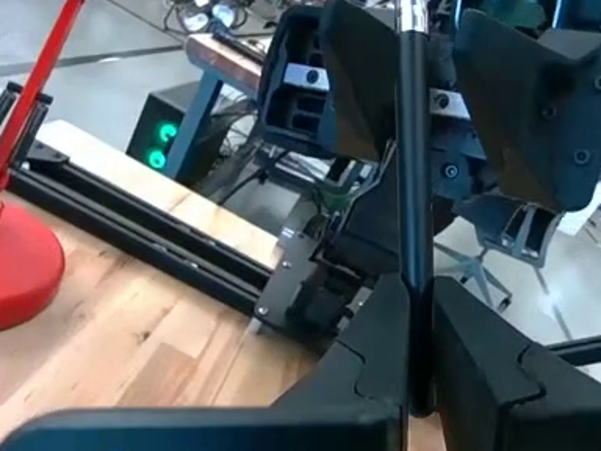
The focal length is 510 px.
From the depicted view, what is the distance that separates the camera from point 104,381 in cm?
41.0

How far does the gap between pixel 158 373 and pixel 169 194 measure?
0.917 feet

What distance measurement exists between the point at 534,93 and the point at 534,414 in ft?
0.363

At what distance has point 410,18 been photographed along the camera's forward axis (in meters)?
0.105

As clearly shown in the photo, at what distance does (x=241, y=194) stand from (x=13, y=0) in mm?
2147

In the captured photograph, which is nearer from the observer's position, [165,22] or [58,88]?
[58,88]

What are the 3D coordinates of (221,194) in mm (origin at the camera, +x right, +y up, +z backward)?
(-310, 124, -2124)

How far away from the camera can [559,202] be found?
153 mm

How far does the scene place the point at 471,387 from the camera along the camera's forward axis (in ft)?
0.222

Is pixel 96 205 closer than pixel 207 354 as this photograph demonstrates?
No

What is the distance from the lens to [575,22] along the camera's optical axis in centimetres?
18.6

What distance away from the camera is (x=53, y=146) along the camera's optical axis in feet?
2.096

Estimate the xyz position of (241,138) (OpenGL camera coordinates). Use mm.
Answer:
(-267, 411, -2459)

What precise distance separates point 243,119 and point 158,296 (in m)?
2.040

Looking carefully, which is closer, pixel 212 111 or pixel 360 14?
pixel 360 14

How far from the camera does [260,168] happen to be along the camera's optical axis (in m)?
2.428

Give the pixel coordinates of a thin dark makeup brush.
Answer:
[406, 196]

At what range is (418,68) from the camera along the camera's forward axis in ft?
0.337
